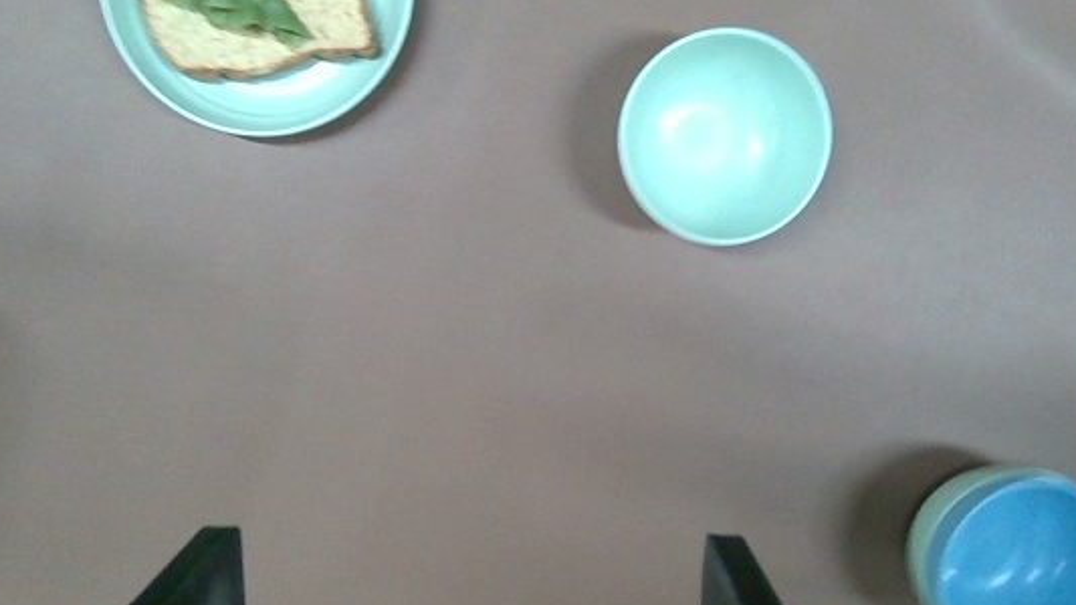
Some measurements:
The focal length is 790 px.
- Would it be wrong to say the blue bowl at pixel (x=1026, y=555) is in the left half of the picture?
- Yes
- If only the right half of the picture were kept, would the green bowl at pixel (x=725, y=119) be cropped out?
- No
